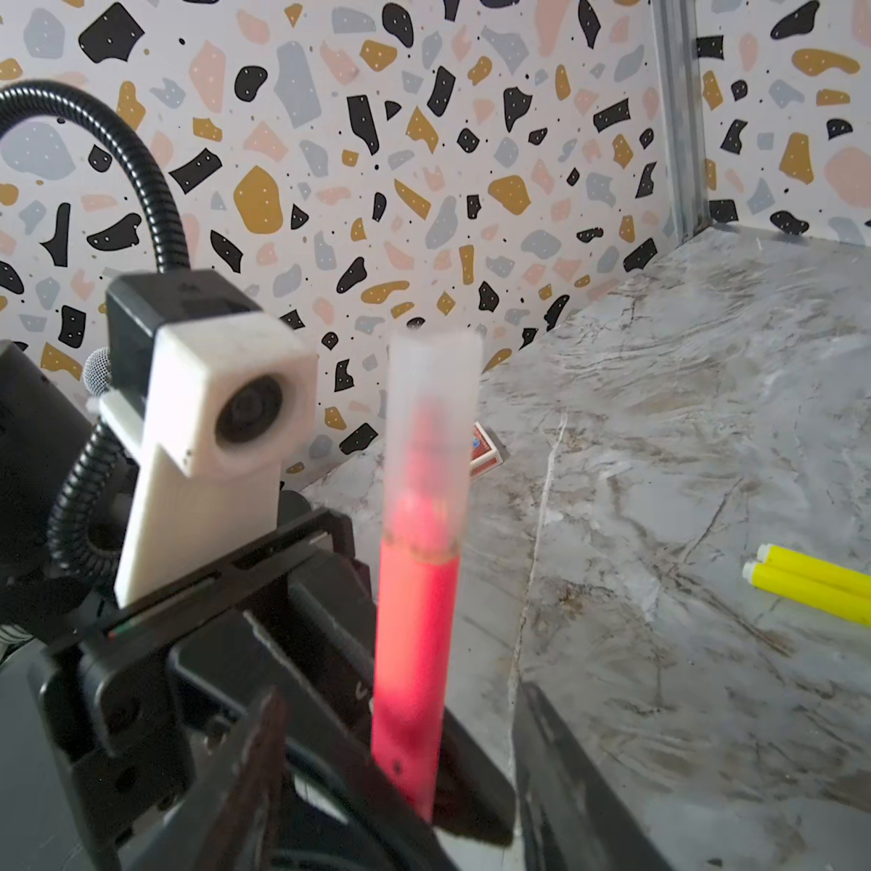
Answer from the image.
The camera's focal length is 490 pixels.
(1) If a flashlight at the bright yellow pen @ column 856, row 609 were aimed straight at the pink pen @ column 421, row 655, which way across the photo would its beam point, right or left?
A. right B. left
Solution: B
(2) Pushing the pink pen @ column 421, row 655 over toward the bright yellow pen @ column 856, row 609: left or right, camera view?
A. right B. left
Solution: A
(3) If the pink pen @ column 421, row 655 and the bright yellow pen @ column 856, row 609 were lined up directly in front of the lens without changing how far each is from it, which would stay fully visible, the bright yellow pen @ column 856, row 609 or the pink pen @ column 421, row 655?
A. the pink pen B. the bright yellow pen
Solution: A
(4) Would an on-camera flash light the bright yellow pen @ column 856, row 609 more strongly than the pink pen @ column 421, row 655?
A. yes B. no
Solution: B
